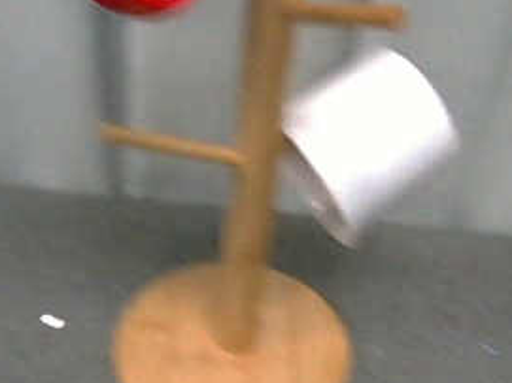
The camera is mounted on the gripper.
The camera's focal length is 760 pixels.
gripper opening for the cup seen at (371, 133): 79 mm.
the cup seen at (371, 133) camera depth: 328 mm.
